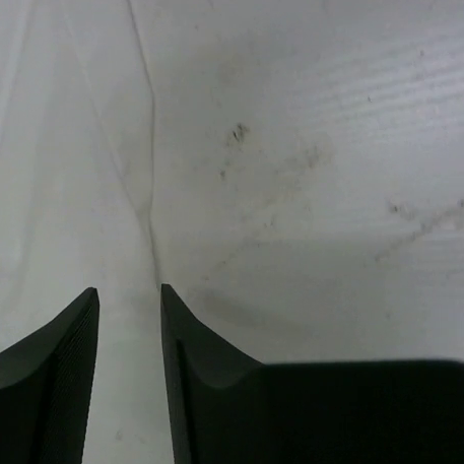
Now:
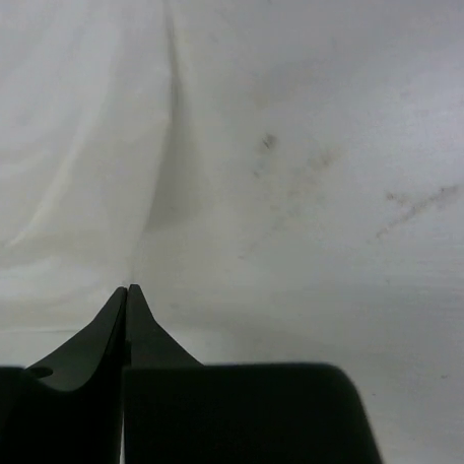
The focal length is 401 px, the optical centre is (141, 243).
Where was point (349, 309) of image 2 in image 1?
[339, 347]
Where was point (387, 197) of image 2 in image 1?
[390, 209]
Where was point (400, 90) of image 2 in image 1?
[411, 69]
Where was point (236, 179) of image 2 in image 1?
[197, 180]
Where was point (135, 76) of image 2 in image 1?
[69, 45]
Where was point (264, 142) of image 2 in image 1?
[233, 133]
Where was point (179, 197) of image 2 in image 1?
[127, 201]
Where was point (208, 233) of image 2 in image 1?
[164, 247]
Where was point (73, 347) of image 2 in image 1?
on the gripper
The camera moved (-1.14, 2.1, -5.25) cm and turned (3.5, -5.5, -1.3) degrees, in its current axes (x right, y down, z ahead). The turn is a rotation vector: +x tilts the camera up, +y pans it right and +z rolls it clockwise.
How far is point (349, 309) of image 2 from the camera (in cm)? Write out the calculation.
In image 1: (339, 347)
Lens distortion: small
Corrected for the turn = (339, 347) rotated by (-3.5, 5.5, 1.3) degrees = (391, 385)
Parallax in y = 385 - 309 = 76 px
Pixels from centre = 385 - 243 = 142 px
Depth = (focal length * move down - pixels from centre * move ahead) / parallax = (401 * 2.1 - 142 * (-5.25)) / 76 = (842.1 - (-745.5)) / 76 = 1587.6 / 76 = 20.9 cm
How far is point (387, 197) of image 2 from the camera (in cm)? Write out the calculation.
In image 1: (390, 209)
Lens distortion: small
Corrected for the turn = (390, 209) rotated by (-3.5, 5.5, 1.3) degrees = (447, 239)
Parallax in x = 447 - 387 = 60 px
Pixels from centre = 447 - 141 = 306 px
Depth = (focal length * move right - pixels from centre * move ahead) / parallax = (401 * (-1.14) - 306 * (-5.25)) / 60 = (-457.14 - (-1606.5)) / 60 = 1149.36 / 60 = 19.2 cm
